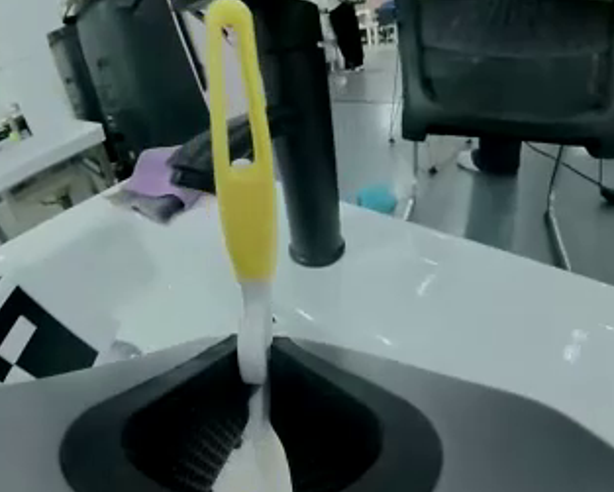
The spot at pixel (377, 61) appears at a camera distance of 318.6 cm.
The spot at pixel (216, 238) appears at a camera distance of 28.0 cm.
The spot at pixel (383, 89) appears at a camera distance of 232.8 cm.
The spot at pixel (397, 351) appears at a camera distance of 17.5 cm.
